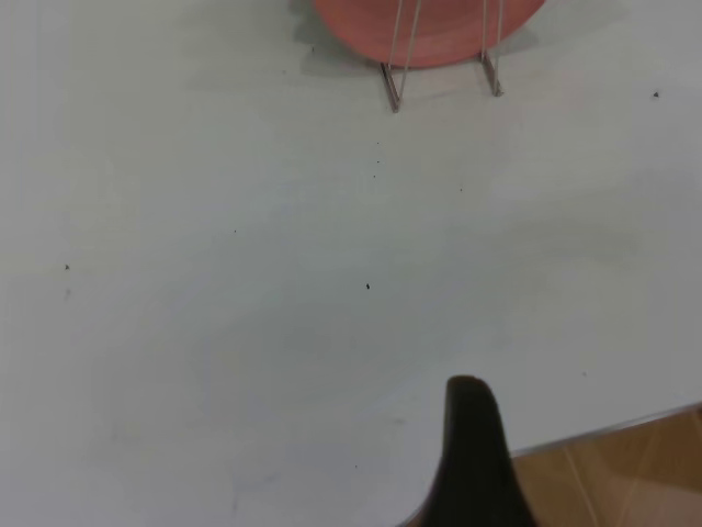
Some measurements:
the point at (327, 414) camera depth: 430 millimeters.
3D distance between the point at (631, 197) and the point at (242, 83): 319 millimeters.
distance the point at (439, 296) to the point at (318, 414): 115 millimeters.
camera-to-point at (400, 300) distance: 465 millimeters.
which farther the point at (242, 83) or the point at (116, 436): The point at (242, 83).
